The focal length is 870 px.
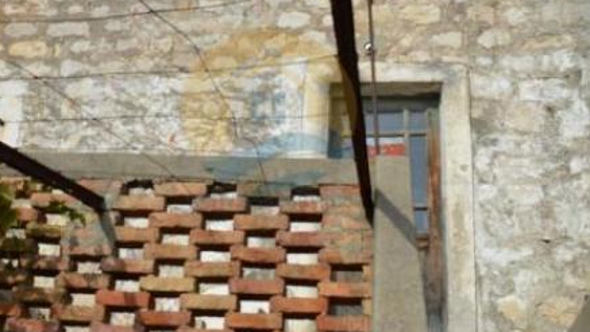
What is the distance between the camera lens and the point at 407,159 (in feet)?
12.1

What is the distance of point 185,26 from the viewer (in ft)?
21.7

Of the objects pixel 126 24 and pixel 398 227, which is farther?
pixel 126 24

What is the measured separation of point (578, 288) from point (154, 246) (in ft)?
9.77

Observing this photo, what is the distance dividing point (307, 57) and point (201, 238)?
2923 mm

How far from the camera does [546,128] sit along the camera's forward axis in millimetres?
5933

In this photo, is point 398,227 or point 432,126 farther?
point 432,126

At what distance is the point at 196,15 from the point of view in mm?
6643

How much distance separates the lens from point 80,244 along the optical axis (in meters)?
3.73

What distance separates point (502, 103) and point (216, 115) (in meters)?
2.00

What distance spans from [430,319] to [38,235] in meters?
2.84

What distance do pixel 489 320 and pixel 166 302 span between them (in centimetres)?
257

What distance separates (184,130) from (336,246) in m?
2.84

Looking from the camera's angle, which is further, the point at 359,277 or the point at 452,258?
the point at 452,258

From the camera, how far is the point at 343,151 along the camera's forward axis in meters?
6.20

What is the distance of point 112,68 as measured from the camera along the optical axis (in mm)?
6513

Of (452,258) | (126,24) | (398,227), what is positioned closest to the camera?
(398,227)

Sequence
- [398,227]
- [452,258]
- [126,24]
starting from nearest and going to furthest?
[398,227] < [452,258] < [126,24]

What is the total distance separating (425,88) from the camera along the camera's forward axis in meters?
6.21

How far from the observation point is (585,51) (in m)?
6.11

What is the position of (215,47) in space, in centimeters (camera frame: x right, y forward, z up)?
(-60, 649, 89)

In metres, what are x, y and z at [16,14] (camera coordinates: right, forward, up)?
(-2.21, 6.83, 1.21)

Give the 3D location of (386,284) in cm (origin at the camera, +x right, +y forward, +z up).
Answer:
(32, 311, -41)
